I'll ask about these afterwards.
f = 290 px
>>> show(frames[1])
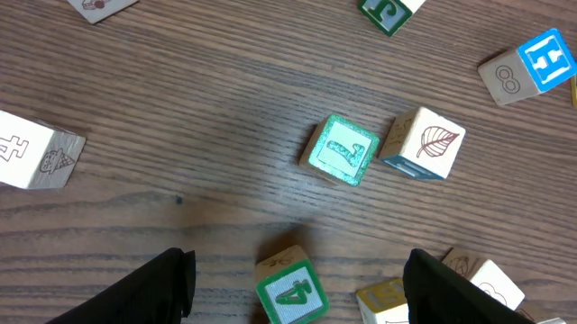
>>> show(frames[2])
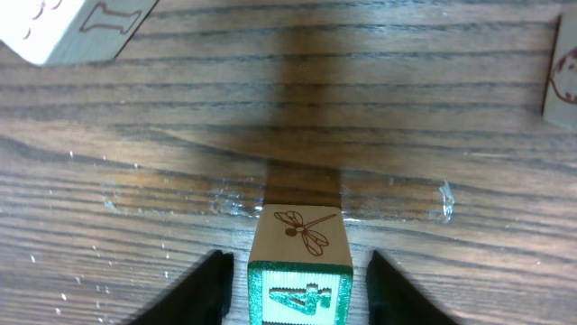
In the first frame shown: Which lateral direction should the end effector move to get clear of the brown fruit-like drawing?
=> Right
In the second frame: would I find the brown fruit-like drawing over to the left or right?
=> Right
